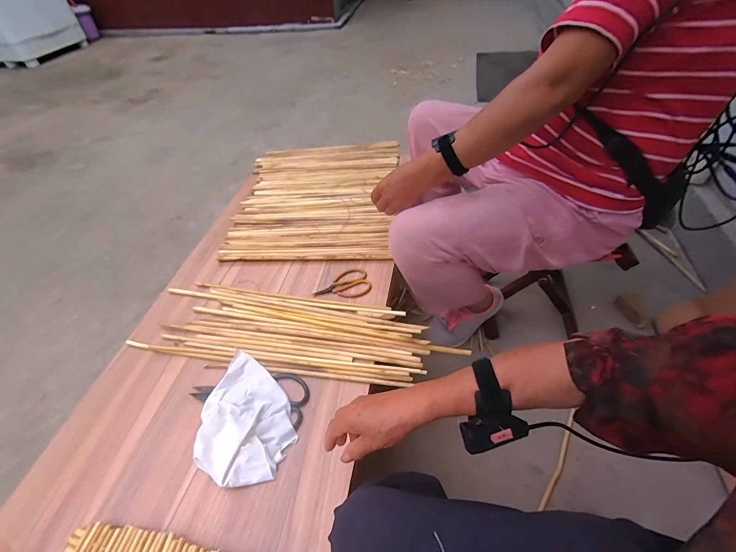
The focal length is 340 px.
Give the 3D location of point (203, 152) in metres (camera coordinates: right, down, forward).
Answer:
(-0.797, -0.600, 1.665)

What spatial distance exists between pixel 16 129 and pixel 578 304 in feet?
8.883

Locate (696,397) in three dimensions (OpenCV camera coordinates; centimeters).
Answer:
(20.6, 7.6, 21.5)

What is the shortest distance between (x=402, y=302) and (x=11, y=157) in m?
2.003

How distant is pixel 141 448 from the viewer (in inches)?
21.23

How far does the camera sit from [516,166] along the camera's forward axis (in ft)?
2.198

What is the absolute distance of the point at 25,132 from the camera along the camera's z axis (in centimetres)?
177.6

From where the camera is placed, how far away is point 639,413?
0.265 m

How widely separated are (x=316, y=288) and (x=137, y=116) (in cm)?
180.6

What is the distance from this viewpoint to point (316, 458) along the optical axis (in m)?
0.511

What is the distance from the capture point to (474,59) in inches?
75.36

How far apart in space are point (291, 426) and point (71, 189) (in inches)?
62.81

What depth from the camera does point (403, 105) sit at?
5.897 ft

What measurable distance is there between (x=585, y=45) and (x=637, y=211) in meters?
0.298

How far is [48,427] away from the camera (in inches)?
33.71

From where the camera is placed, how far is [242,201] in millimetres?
926

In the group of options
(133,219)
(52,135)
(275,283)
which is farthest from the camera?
(52,135)

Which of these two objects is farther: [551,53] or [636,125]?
[636,125]

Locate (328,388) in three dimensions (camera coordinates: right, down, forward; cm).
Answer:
(-6.6, 18.9, 57.6)

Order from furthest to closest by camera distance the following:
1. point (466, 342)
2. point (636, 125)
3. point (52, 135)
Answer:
point (52, 135), point (466, 342), point (636, 125)

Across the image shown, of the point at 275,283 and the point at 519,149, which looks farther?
the point at 275,283

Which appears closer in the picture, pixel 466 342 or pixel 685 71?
pixel 685 71

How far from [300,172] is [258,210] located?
0.187 metres
